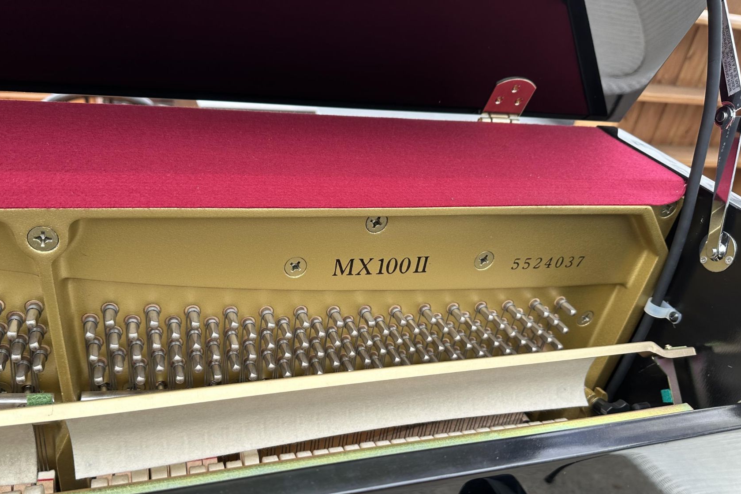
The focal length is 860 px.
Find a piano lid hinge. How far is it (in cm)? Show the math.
Location: (508, 100)
Edges: (478, 120), (530, 80)
Span in the image = √((530 − 478)² + (120 − 80)²) = 66 px
Physical span ≈ 6.0 cm
Depth = focal length × physical span ÷ span in the image = 860 × 6.0 ÷ 66 = 78.2 cm
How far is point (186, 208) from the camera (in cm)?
59.2
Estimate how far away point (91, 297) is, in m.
0.627
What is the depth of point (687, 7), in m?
0.702
